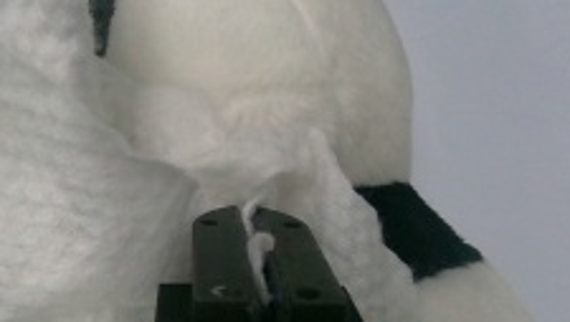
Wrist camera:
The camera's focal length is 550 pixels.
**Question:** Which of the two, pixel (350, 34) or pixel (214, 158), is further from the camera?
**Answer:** pixel (350, 34)

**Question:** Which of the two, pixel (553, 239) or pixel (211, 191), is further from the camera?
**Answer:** pixel (553, 239)

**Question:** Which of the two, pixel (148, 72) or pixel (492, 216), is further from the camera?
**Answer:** pixel (492, 216)

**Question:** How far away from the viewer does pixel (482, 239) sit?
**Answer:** 10.4 in

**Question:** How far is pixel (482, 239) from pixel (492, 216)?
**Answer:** 0.5 in

